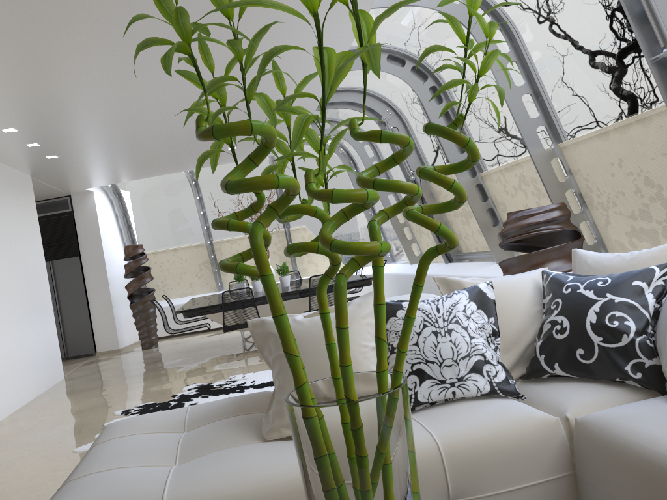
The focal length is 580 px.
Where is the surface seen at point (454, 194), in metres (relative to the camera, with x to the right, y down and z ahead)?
(0.17, -0.08, 0.83)

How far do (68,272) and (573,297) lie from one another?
9.76 m

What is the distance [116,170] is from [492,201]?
18.5ft

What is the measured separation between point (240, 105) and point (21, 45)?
265 centimetres

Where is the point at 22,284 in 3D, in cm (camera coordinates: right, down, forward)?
(-385, 42, 715)

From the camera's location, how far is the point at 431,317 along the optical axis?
2416 millimetres

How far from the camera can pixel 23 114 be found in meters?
5.42

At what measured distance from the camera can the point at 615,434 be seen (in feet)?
5.95

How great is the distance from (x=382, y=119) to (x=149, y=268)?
16.6 ft

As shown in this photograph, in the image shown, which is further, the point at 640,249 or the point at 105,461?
the point at 640,249

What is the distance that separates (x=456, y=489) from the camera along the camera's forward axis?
1935 mm

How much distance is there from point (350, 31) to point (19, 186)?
5.27 meters

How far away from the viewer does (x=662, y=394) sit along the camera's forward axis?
2.10m

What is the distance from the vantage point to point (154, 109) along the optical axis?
5.97 meters

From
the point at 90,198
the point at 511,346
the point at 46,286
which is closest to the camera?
the point at 511,346

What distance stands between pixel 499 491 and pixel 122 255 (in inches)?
401

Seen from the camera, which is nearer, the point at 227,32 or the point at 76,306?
the point at 227,32

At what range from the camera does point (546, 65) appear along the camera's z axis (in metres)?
4.64

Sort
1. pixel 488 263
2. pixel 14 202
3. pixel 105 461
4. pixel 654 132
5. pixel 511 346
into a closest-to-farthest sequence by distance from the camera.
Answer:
1. pixel 105 461
2. pixel 511 346
3. pixel 654 132
4. pixel 488 263
5. pixel 14 202

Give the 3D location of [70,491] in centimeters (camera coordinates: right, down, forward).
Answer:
(-92, 84, 201)

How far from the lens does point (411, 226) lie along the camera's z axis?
9.30 m

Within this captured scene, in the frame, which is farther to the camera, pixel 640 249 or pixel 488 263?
pixel 488 263

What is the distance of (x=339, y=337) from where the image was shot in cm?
83
